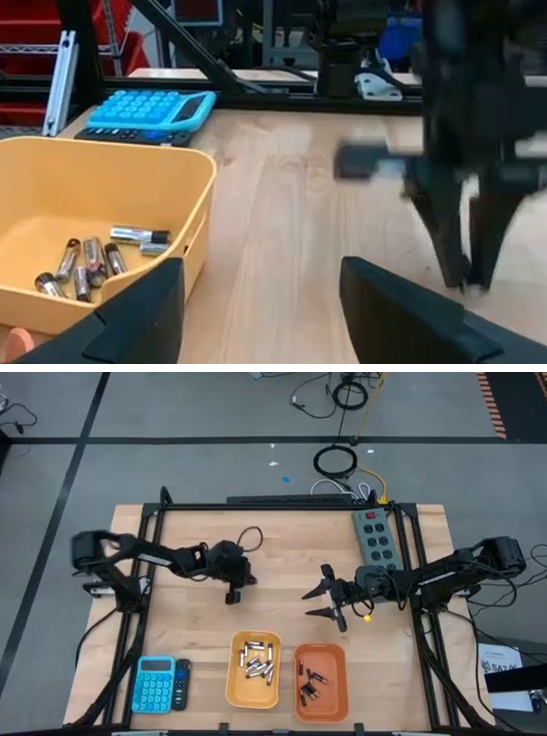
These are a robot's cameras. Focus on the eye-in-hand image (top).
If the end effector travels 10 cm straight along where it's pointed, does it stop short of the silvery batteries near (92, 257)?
yep
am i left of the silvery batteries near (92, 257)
nope
